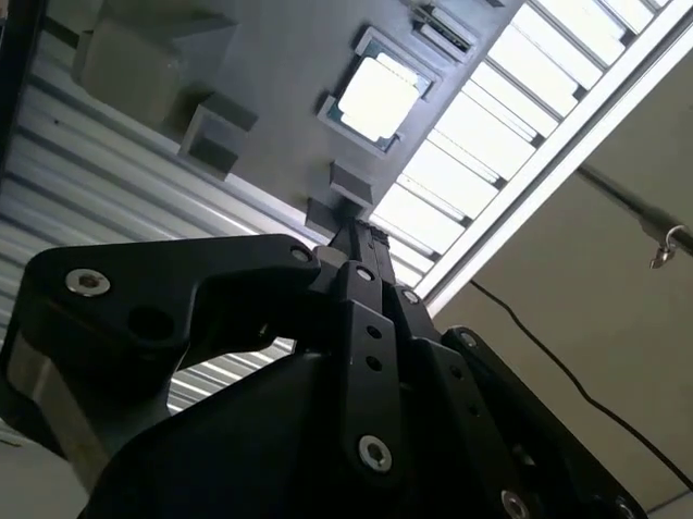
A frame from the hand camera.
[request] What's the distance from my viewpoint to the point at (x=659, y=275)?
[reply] 53.5 in
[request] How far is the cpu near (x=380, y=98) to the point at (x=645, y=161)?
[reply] 48.3 in
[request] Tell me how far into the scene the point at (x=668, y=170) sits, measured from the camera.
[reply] 47.1 in
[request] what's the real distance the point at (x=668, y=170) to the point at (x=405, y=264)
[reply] 47.9 in
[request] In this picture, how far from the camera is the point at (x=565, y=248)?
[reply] 51.4 in
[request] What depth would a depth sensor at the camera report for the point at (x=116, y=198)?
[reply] 13.1 in
